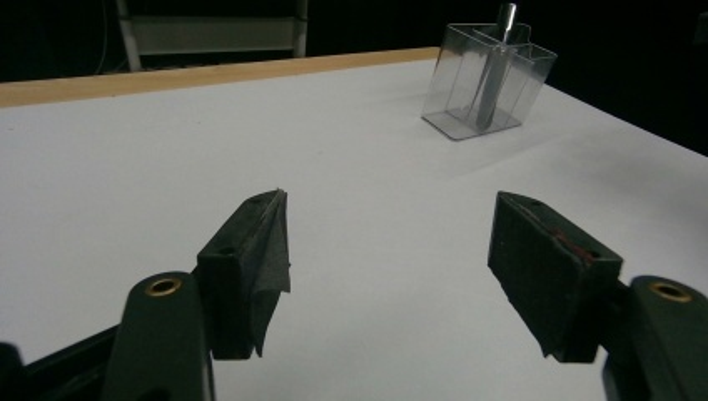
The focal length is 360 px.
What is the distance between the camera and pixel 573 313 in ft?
0.231

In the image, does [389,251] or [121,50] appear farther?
[121,50]

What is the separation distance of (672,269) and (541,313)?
297 mm

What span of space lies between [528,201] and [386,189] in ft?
0.700

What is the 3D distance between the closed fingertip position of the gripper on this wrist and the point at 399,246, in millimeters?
147

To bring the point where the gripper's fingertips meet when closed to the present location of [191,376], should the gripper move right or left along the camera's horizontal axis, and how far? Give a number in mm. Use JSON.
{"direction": "left", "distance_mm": 32}

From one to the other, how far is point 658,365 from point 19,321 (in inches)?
9.52

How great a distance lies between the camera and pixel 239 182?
280 mm

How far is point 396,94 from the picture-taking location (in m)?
0.463

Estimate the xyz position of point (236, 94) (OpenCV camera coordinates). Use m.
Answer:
(-0.128, -0.116, 0.393)

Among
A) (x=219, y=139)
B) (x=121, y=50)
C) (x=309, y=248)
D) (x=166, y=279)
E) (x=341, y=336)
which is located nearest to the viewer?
(x=166, y=279)

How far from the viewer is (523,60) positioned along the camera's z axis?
0.360m

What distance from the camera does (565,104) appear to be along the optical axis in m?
0.532

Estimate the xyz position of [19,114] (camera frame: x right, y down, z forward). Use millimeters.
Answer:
(-279, -72, 299)

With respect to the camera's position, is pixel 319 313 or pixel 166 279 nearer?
pixel 166 279

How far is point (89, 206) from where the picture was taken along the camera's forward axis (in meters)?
0.236

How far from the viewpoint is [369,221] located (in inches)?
10.71

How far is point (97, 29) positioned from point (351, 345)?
176.8cm

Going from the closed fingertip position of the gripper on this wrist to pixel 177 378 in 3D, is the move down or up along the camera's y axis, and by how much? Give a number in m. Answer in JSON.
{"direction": "down", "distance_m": 0.017}

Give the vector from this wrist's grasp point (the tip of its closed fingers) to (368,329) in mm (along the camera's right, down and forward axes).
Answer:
(-2, 65, 89)

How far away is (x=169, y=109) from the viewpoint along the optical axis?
345mm

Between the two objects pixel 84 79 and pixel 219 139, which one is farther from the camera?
pixel 84 79

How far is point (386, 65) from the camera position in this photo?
539mm

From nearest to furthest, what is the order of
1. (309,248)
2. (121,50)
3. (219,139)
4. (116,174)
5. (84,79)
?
(309,248) → (116,174) → (219,139) → (84,79) → (121,50)

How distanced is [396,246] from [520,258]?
0.169 m

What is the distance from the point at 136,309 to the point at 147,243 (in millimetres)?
184

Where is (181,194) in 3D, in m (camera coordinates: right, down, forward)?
(-0.125, -0.005, 0.260)
